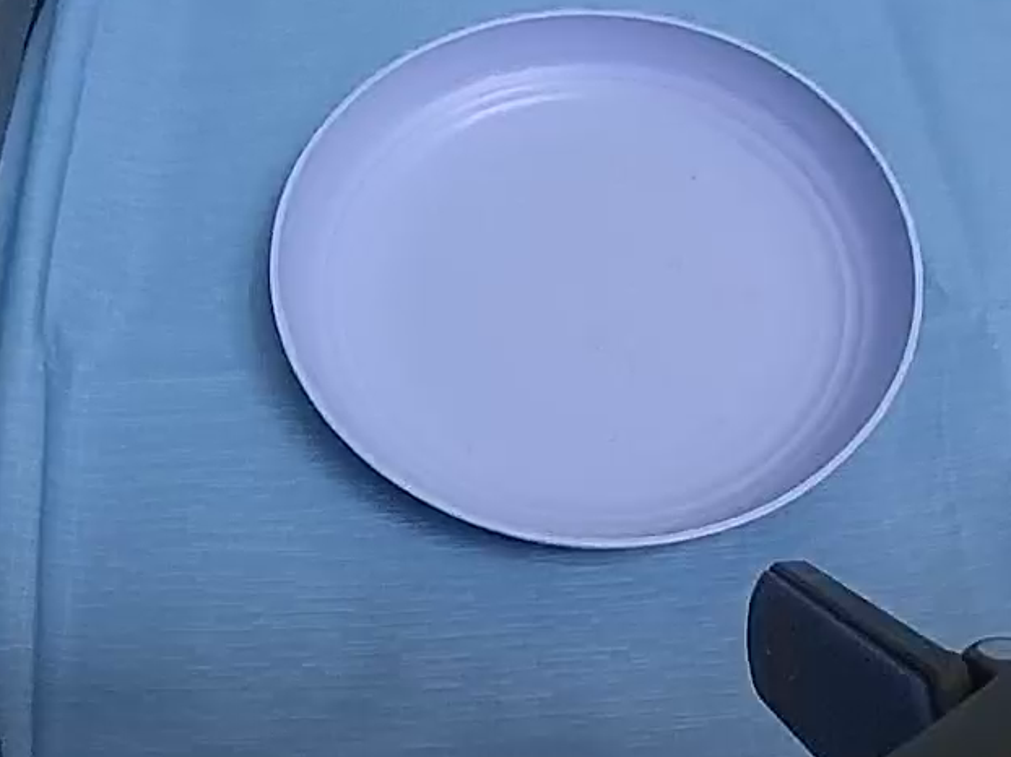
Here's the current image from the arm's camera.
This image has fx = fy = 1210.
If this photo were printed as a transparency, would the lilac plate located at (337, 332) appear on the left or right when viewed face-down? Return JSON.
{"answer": "right"}
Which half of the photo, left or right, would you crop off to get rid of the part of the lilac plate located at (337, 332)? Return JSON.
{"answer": "left"}
